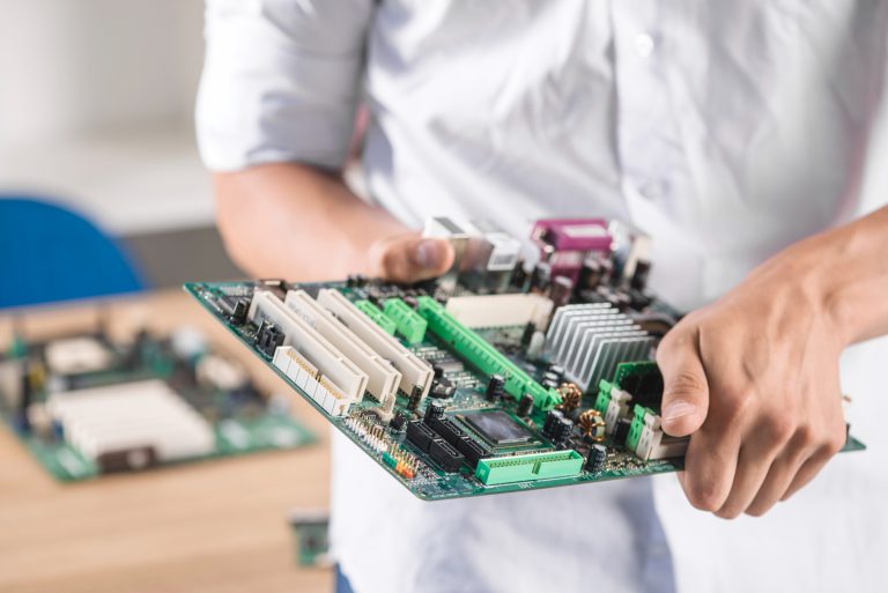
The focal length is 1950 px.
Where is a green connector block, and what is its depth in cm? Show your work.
Position in the image: (485, 355)
Opposite edges: (417, 301), (553, 407)
Span in the image = √((553 − 417)² + (407 − 301)²) = 172 px
True span ≈ 7.6 cm
Depth = focal length × true span / span in the image = 1950 × 7.6 / 172 = 86.2 cm
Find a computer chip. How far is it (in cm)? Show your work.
Position in the image: (498, 428)
Opposite edges: (463, 416), (532, 438)
Span in the image = √((532 − 463)² + (438 − 416)²) = 72 px
True span ≈ 3.0 cm
Depth = focal length × true span / span in the image = 1950 × 3.0 / 72 = 81.2 cm
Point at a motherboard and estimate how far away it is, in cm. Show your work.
Position in the image: (481, 357)
Opposite edges: (190, 293), (860, 445)
Span in the image = √((860 − 190)² + (445 − 293)²) = 687 px
True span ≈ 29.6 cm
Depth = focal length × true span / span in the image = 1950 × 29.6 / 687 = 84.0 cm
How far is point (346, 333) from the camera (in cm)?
82.2
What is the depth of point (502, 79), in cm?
95.3
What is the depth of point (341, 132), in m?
1.031
